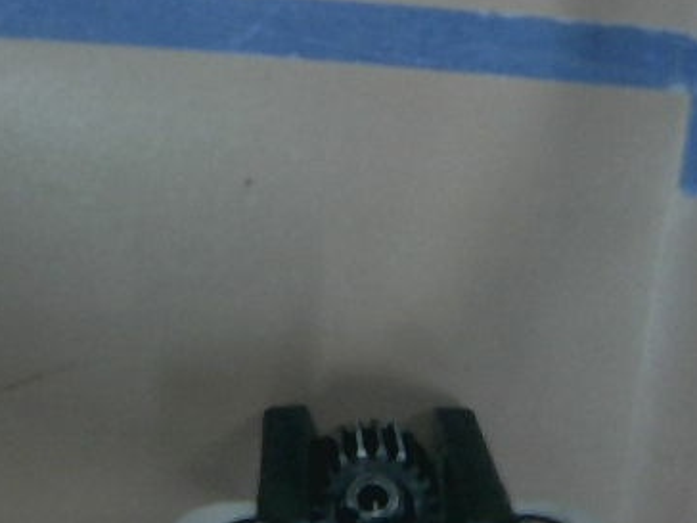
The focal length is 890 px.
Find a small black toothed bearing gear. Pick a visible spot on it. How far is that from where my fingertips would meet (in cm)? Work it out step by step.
Where the fingertips would meet: at (368, 464), depth ~ 16.0 cm
Small black toothed bearing gear: at (378, 510), depth ~ 13.6 cm
Forward = object depth - fingertip depth = 13.6 - 16.0 = -2.4 cm
Right of the fingertips ~ 0.0 cm
Down from the fingertips ~ -0.1 cm
Total distance = sqrt(forward**2 + right**2 + down**2) = sqrt((-2.4)**2 + 0.0**2 + (-0.1)**2) = 2.4 cm
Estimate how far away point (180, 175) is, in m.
0.147
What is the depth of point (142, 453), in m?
0.155
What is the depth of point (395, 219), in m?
0.149
